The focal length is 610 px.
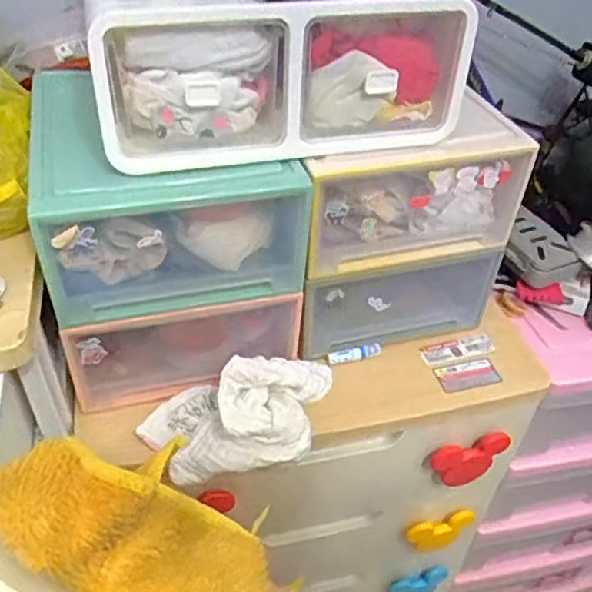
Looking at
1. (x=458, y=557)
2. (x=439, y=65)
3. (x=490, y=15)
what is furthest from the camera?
(x=458, y=557)

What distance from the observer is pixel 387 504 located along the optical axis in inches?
34.98

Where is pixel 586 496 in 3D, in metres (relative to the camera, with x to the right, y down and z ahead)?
(0.483, 0.333, 1.015)

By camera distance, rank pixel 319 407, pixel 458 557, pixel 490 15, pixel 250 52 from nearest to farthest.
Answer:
pixel 250 52 → pixel 319 407 → pixel 490 15 → pixel 458 557

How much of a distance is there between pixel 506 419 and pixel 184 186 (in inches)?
19.36

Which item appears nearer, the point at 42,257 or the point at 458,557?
the point at 42,257

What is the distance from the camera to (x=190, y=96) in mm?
514

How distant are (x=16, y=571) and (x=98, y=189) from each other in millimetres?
381

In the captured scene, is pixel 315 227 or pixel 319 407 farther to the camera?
pixel 319 407

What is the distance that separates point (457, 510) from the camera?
876 millimetres

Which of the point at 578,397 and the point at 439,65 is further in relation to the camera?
the point at 578,397

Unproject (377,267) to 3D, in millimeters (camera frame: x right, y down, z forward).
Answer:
(90, -32, 678)

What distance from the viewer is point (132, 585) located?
191mm

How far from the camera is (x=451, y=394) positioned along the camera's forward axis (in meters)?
0.72

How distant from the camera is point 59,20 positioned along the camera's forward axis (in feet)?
2.29

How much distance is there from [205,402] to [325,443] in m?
0.14

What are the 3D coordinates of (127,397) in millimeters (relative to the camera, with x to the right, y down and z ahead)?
(-185, 112, 671)

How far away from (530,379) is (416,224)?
25.2 cm

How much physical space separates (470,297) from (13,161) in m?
0.53

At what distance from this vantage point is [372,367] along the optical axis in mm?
742

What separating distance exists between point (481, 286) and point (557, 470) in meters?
0.35

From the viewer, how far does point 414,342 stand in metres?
0.77

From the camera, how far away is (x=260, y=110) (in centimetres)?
55.4
